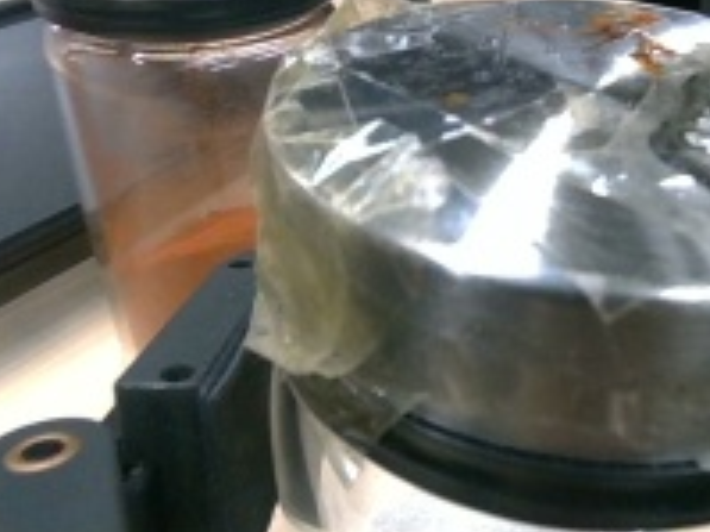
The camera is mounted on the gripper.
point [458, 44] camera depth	77 mm
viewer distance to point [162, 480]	76 mm
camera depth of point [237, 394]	77 mm
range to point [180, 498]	76 mm
